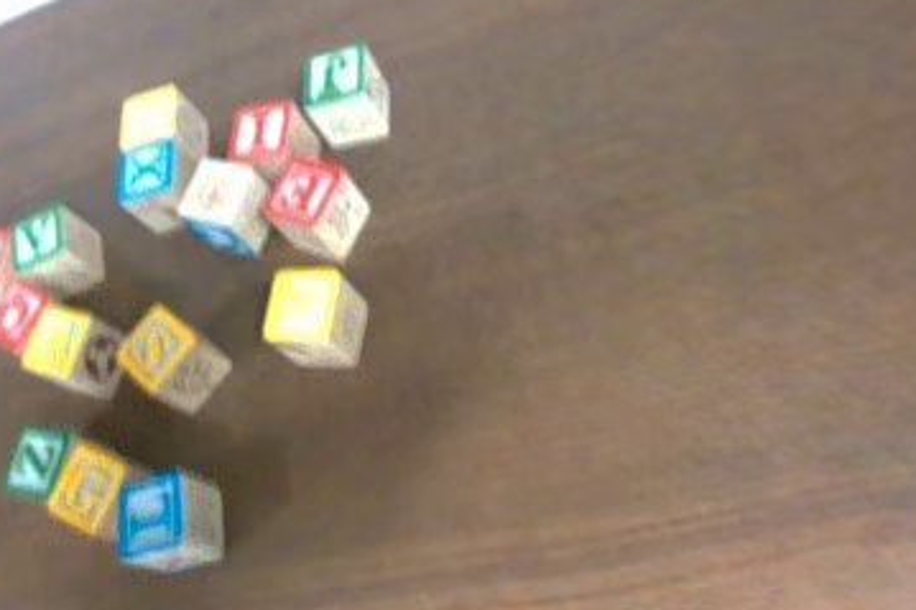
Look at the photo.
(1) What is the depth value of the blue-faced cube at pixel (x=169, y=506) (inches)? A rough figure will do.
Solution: Its depth is about 13 inches.
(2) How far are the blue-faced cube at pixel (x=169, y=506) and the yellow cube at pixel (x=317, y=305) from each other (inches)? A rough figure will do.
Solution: 4 inches or so.
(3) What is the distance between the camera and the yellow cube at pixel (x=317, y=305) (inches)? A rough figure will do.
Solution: 13 inches or so.
